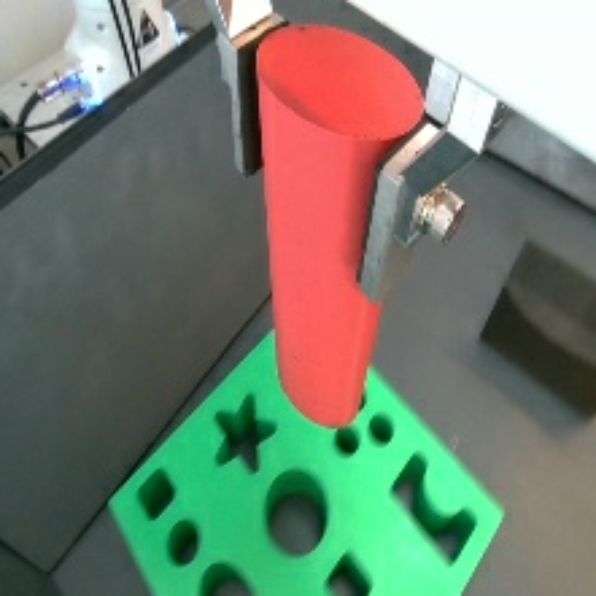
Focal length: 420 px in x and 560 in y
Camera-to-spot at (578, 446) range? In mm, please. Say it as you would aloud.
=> Four hundred seventeen millimetres
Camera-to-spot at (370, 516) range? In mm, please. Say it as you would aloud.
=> Three hundred forty-one millimetres
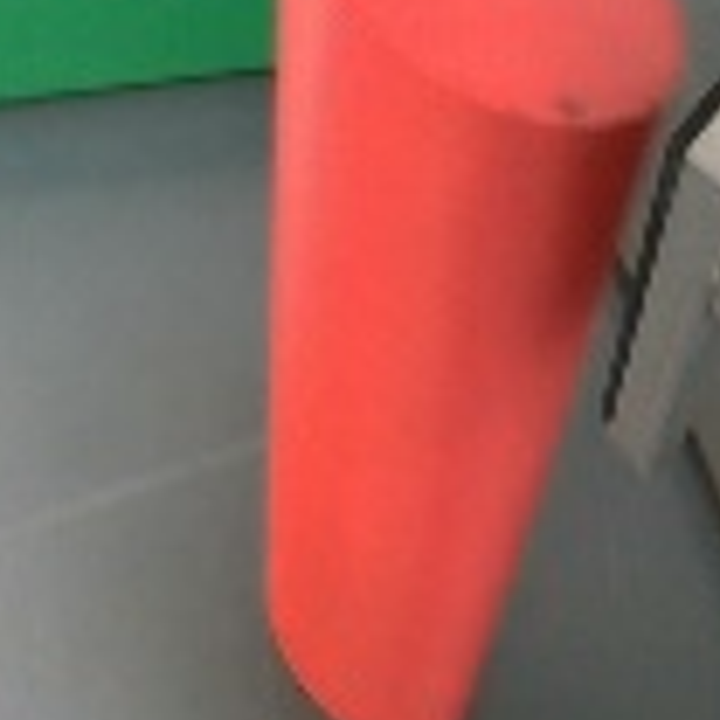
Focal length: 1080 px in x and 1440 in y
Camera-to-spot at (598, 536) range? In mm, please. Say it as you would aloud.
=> Two hundred sixty-eight millimetres
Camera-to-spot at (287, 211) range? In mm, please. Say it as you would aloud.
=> One hundred fifty-six millimetres
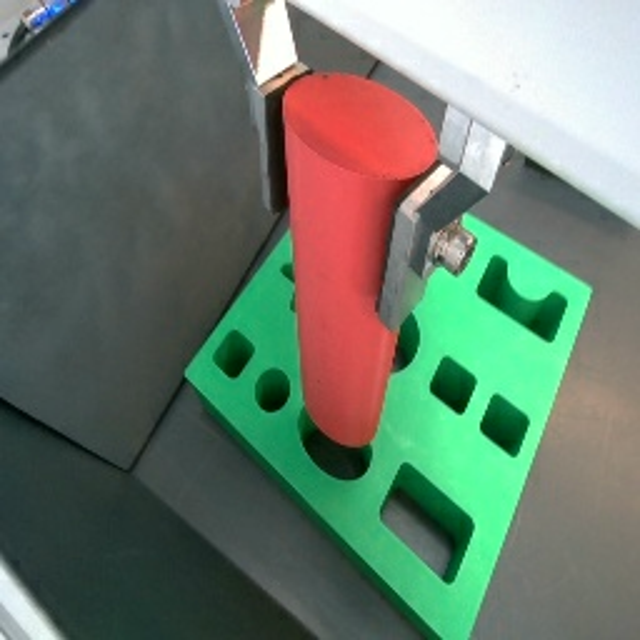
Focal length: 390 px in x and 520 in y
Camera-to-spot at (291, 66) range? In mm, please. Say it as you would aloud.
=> One hundred forty-one millimetres
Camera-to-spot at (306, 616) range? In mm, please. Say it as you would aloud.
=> Two hundred seventy-three millimetres
